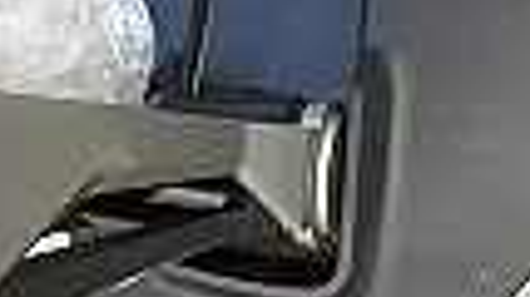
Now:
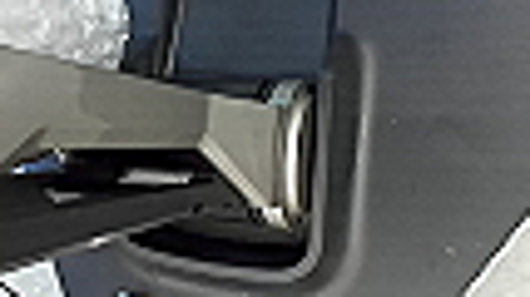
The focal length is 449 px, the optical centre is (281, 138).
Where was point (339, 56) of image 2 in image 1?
[369, 76]
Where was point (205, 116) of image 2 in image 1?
[240, 145]
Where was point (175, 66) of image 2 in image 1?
[205, 84]
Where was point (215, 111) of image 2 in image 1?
[249, 140]
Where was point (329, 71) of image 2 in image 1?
[359, 91]
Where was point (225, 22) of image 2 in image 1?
[254, 40]
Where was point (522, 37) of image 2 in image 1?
out of view
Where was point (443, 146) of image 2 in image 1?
[475, 167]
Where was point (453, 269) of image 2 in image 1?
[486, 294]
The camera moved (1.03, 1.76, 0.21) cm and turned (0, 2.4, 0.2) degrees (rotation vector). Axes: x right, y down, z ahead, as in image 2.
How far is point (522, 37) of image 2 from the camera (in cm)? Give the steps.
In image 1: out of view, so can't triangulate
Estimated depth ≈ 37.8 cm
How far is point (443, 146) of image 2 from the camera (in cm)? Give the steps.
In image 1: (475, 167)
Lens distortion: small
Corrected for the turn = (475, 167) rotated by (0, -2.4, -0.2) degrees = (453, 166)
Parallax in y = 166 - 146 = 20 px
Pixels from centre = 166 - 138 = 28 px
Depth = (focal length · move down - pixels from centre · move ahead) / parallax = (449 · 1.76 - 28 · 0.21) / 20 = (790.24 - 5.88) / 20 = 784.36 / 20 = 39.2 cm
